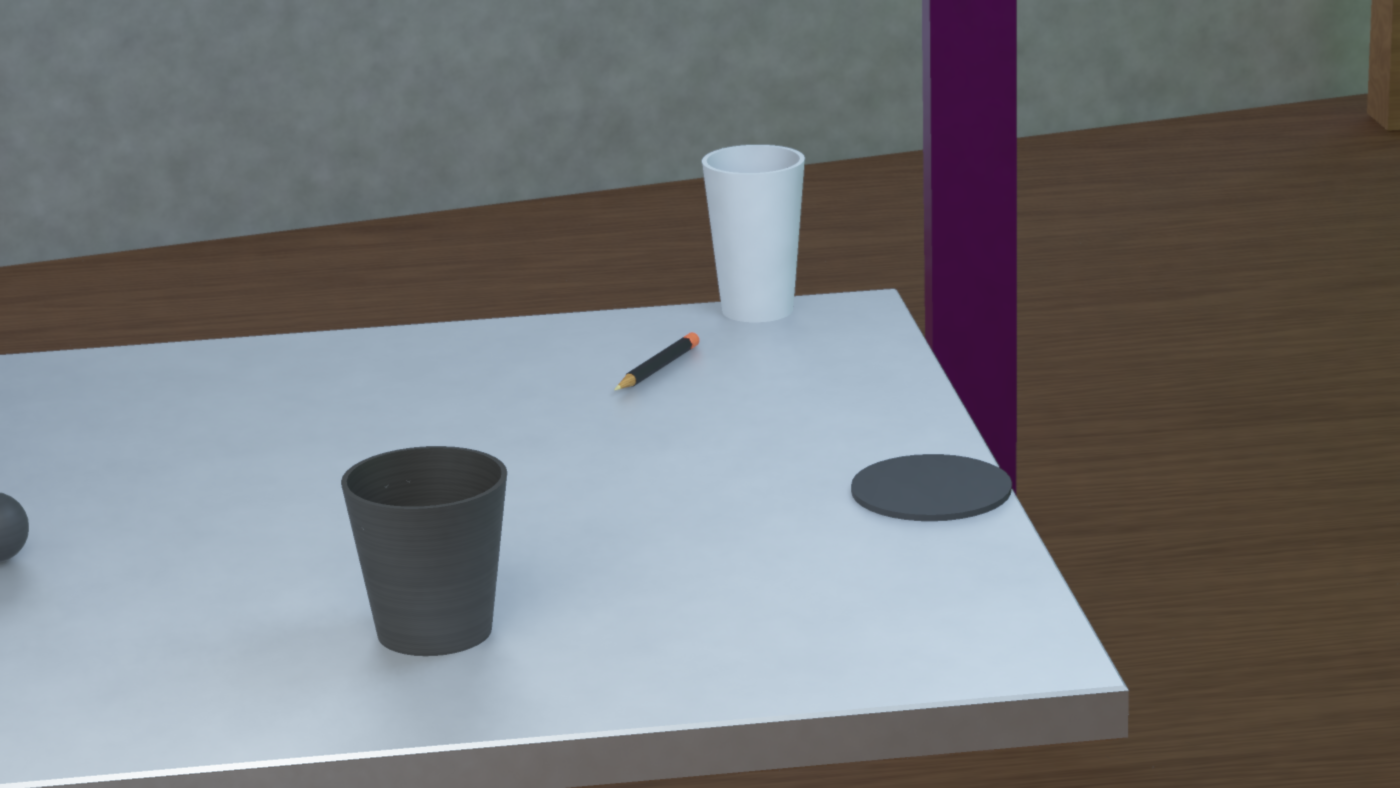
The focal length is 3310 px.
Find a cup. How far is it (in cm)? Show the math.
Location: (755, 228)
Opposite edges: (753, 145), (753, 321)
Size in the image = 321 - 145 = 176 px
Real size ~ 11.8 cm
Distance = focal length * real size / size in the image = 3310 * 11.8 / 176 = 221.9 cm
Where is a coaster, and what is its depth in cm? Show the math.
Location: (931, 487)
Opposite edges: (851, 487), (1011, 487)
Size in the image = 1011 - 851 = 160 px
Real size ~ 9.1 cm
Distance = focal length * real size / size in the image = 3310 * 9.1 / 160 = 188.3 cm
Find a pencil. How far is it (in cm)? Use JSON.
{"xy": [659, 361], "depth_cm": 209.0}
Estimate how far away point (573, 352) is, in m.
2.131
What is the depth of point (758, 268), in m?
2.156
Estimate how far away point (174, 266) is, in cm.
468.3
